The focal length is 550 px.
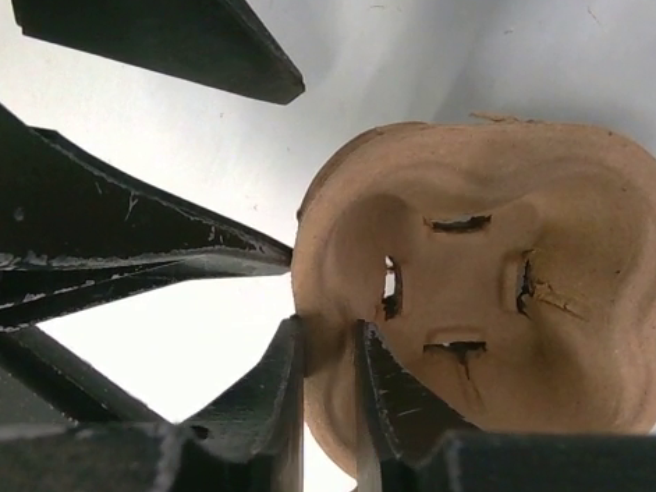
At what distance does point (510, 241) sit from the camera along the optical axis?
17.6cm

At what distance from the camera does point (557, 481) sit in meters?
0.031

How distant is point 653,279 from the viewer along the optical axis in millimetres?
141

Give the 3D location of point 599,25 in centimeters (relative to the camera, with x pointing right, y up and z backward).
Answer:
(8.9, 7.2, -17.6)

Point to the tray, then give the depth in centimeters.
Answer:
(513,280), 18.1 centimeters

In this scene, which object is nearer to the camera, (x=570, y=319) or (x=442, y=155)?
(x=442, y=155)

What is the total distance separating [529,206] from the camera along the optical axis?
0.167 m

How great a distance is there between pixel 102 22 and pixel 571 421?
17.3 cm

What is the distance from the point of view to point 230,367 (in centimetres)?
26.7

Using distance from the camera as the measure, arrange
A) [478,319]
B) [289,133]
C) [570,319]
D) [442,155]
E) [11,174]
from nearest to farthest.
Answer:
[11,174] → [442,155] → [570,319] → [478,319] → [289,133]

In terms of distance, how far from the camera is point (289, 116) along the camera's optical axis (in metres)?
0.227

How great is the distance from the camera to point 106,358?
302mm

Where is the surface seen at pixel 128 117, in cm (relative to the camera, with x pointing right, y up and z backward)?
(-9.5, 6.1, -26.1)

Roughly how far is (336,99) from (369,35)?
0.027 meters

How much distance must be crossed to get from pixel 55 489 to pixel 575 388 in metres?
0.166

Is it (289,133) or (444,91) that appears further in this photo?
(289,133)

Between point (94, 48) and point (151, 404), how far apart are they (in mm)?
206

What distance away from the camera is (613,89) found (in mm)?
178
